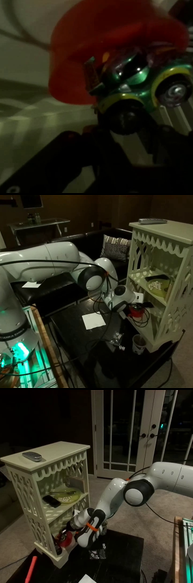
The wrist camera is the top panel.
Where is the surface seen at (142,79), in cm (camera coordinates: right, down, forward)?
(3.0, -1.1, 13.4)

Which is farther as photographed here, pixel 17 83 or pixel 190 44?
pixel 17 83

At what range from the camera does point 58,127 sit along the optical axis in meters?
0.32

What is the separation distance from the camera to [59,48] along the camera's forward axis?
0.482ft

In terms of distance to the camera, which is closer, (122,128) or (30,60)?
(122,128)

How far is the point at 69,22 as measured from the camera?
15.0cm

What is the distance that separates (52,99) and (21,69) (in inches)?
3.34

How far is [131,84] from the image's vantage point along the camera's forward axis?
13.5 centimetres

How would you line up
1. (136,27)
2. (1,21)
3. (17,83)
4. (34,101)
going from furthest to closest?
(34,101) > (17,83) > (1,21) > (136,27)

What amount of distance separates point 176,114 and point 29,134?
234 mm

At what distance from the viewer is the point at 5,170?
0.28m

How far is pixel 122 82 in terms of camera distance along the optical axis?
0.437ft

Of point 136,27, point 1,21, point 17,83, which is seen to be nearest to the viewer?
point 136,27

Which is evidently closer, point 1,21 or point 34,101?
point 1,21

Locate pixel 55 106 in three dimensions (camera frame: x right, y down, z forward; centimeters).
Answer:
(-6.4, 1.5, 30.6)

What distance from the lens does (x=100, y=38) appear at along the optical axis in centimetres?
12.8

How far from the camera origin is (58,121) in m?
0.33

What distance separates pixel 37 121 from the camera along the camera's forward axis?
0.32 metres

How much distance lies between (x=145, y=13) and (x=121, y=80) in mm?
45

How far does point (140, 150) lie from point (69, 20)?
0.836 feet

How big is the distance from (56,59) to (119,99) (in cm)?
5.5

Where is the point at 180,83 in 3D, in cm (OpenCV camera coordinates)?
(5.5, -0.8, 13.2)
